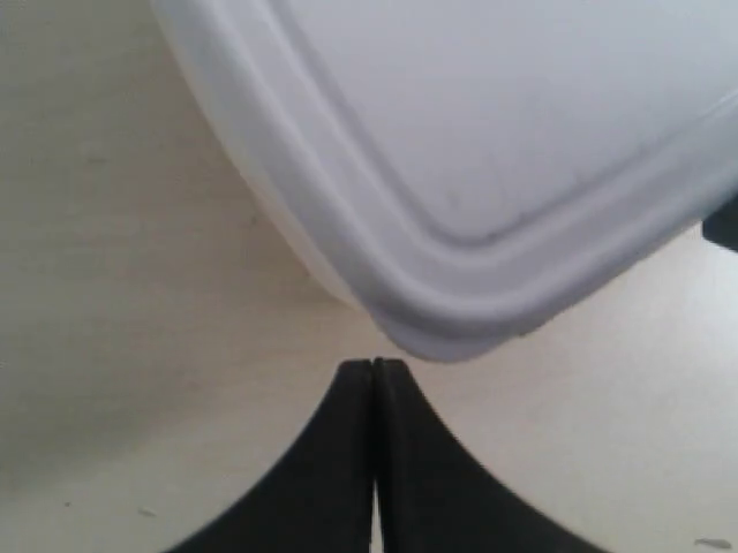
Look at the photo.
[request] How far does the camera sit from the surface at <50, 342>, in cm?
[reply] ~13.8 cm
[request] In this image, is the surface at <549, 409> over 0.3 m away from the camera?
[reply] no
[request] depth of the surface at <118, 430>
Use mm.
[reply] ~139 mm
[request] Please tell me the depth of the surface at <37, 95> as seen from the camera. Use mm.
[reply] ~145 mm
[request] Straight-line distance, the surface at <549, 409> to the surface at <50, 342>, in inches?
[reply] ~5.4 in
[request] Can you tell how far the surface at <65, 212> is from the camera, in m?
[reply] ~0.143 m
